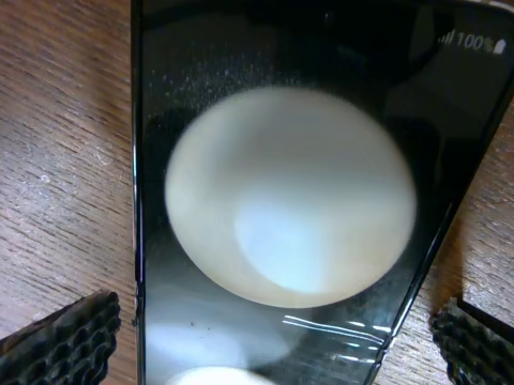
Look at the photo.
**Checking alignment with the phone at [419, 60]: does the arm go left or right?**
Right.

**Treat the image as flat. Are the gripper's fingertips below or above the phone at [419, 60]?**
Below.

